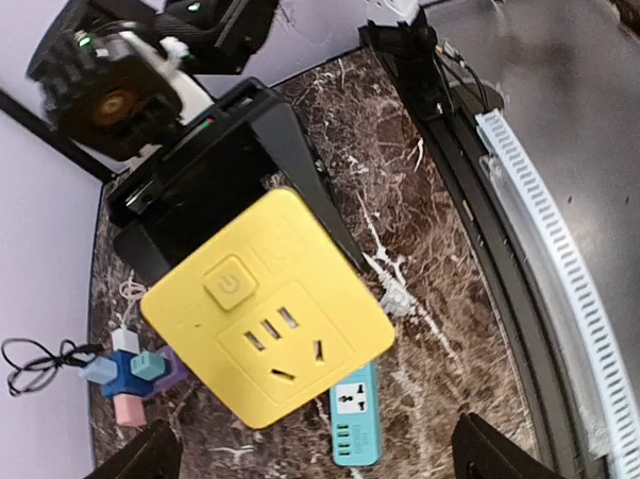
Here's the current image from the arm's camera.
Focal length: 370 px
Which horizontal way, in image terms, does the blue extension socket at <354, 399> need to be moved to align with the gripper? left
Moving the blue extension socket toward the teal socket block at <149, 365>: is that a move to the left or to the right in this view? left
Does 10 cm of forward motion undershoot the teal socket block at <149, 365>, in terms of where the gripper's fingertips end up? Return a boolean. true
